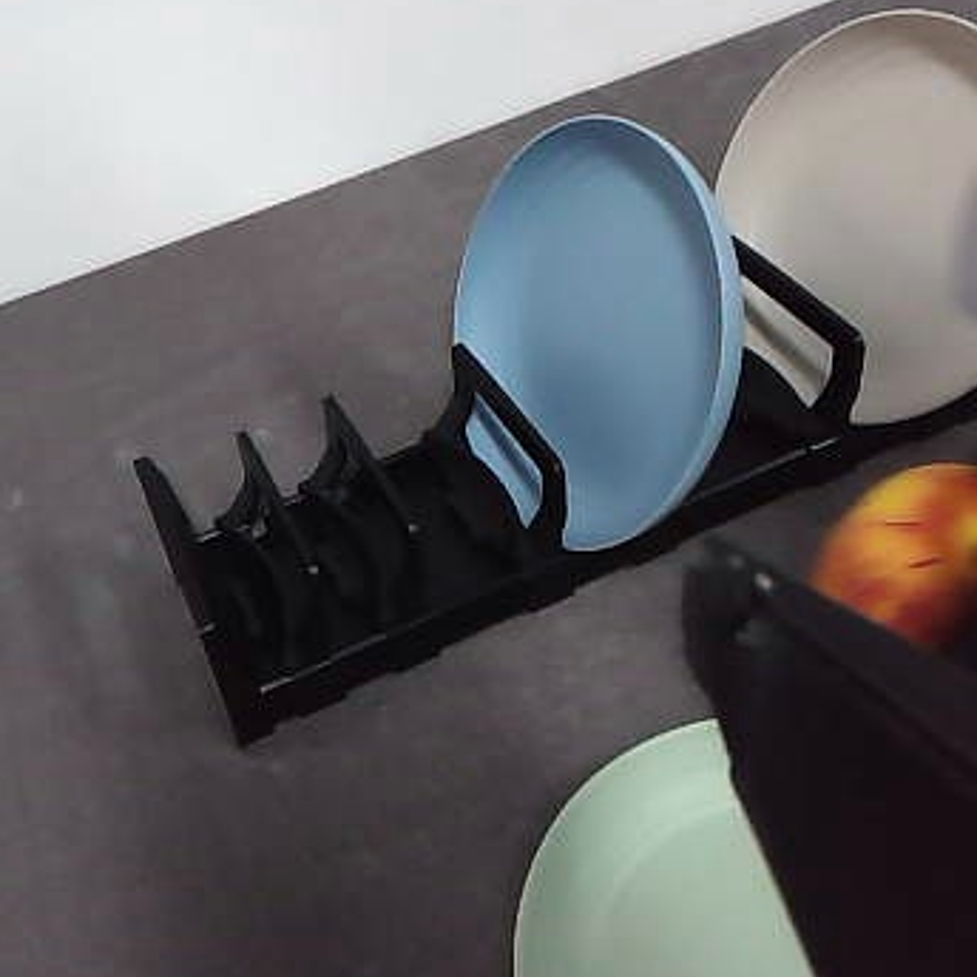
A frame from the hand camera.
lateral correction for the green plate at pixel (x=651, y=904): right
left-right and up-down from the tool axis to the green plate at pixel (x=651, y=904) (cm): right 12, down 30
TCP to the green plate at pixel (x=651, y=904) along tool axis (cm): 26
